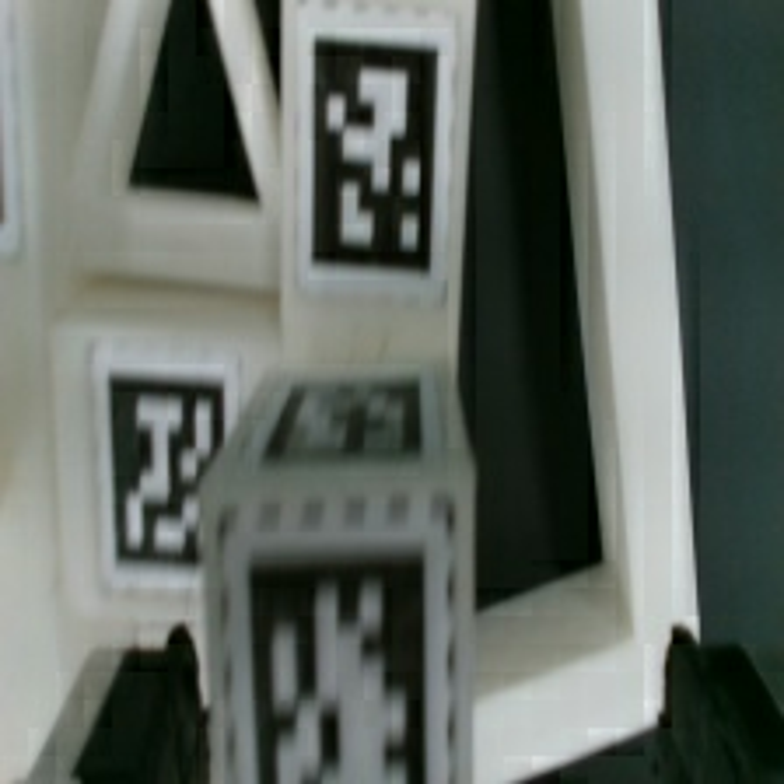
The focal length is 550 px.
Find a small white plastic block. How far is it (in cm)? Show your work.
Location: (337, 509)
Edges: (208, 575), (470, 575)
Apparent size = 470 - 208 = 262 px
True size ≈ 2.9 cm
Distance from the camera = focal length · true size / apparent size = 550 · 2.9 / 262 = 6.1 cm
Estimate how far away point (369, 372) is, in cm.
9.4
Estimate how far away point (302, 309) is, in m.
0.092
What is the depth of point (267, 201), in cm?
9.7
